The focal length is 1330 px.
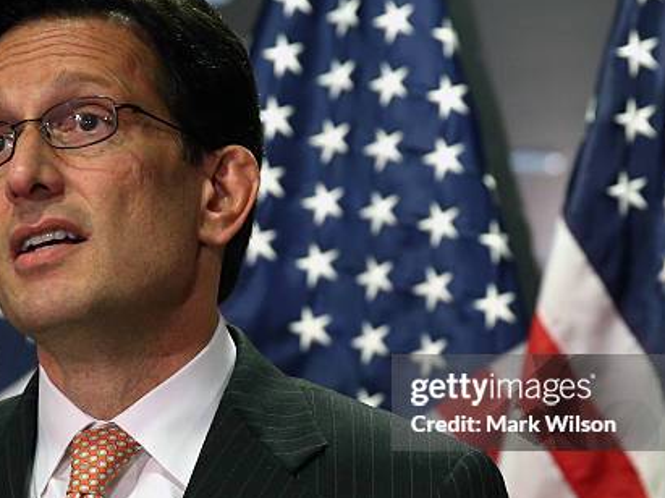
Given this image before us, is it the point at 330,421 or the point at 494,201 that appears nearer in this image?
the point at 330,421

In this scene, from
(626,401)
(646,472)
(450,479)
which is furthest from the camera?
(646,472)

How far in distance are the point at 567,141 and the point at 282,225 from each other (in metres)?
0.70

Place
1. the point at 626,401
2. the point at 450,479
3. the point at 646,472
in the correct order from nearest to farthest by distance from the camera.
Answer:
the point at 450,479 → the point at 626,401 → the point at 646,472

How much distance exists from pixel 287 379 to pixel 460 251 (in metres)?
1.11

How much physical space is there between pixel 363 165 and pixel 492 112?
0.36m

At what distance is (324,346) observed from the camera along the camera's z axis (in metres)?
2.95

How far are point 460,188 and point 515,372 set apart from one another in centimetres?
90

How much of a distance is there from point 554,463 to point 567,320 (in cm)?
31

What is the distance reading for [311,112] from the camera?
10.1 feet

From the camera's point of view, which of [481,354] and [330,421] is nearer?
[330,421]

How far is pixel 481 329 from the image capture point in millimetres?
2890

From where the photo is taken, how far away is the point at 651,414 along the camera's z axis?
2.25 meters

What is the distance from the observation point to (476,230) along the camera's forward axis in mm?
2910

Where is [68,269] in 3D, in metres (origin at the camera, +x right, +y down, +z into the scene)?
(-0.33, 0.03, 1.65)

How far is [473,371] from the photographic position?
6.85 feet

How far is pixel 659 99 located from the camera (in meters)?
2.81

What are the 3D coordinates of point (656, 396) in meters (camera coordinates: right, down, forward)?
(0.54, 0.25, 2.24)

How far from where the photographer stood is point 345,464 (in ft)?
5.58

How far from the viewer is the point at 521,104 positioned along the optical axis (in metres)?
3.13

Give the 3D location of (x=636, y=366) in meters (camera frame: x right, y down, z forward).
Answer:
(0.53, 0.21, 2.33)

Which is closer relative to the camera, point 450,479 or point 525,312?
point 450,479

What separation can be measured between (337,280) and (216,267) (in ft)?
3.61
